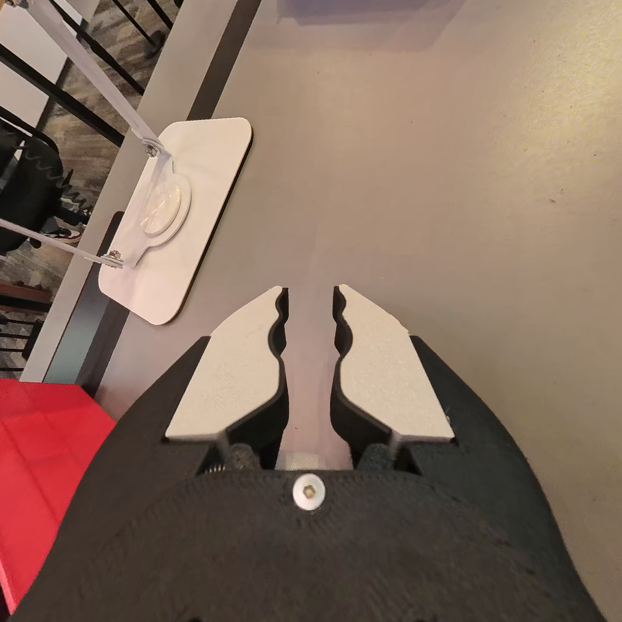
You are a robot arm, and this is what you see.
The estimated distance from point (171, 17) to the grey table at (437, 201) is 3.344 m.
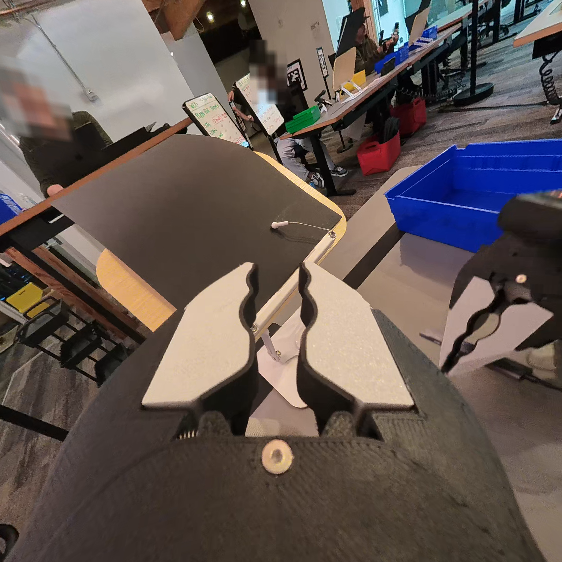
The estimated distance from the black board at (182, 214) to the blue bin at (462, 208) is 0.451 m.
